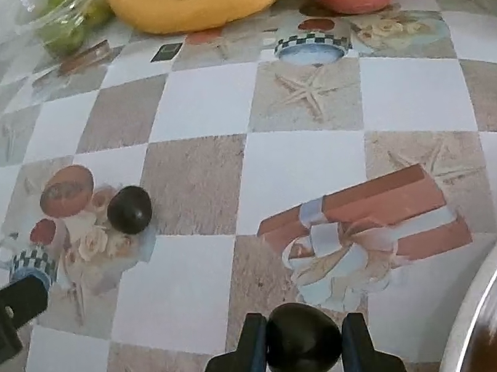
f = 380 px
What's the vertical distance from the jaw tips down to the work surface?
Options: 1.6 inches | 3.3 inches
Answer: 1.6 inches
